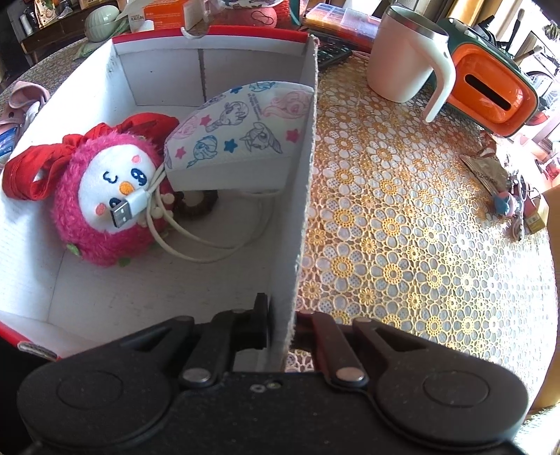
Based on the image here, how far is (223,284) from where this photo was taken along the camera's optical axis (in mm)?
173

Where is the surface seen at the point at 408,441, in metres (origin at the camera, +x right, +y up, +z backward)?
(0.025, -0.040, -0.035)

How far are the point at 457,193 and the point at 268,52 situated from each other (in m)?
0.238

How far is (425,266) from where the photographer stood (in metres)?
0.204

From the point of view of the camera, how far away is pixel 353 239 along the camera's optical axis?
21.3 centimetres

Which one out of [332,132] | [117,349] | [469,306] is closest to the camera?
[117,349]

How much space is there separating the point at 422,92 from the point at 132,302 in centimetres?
43.2

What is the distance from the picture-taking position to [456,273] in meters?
0.201

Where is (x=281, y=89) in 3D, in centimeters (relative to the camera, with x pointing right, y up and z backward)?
(0.0, 7.4, -11.1)

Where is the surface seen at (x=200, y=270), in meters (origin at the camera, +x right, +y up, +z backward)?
(-0.058, -0.020, -0.176)

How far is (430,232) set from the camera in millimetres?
215

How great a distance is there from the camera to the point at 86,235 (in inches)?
5.67

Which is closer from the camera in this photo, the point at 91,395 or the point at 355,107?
the point at 91,395

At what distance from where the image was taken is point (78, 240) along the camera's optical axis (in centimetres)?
14.3

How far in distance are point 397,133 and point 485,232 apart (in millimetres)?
150

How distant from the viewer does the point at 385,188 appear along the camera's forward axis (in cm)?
23.2

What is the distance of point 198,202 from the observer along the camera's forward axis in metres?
0.196

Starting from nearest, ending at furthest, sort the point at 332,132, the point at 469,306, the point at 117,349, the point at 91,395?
the point at 91,395 < the point at 117,349 < the point at 469,306 < the point at 332,132

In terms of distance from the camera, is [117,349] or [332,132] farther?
[332,132]

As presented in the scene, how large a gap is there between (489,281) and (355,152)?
0.638 feet

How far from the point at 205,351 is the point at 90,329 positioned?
15.2 cm

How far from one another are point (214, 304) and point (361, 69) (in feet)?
1.190

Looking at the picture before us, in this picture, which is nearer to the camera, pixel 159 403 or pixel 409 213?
pixel 159 403
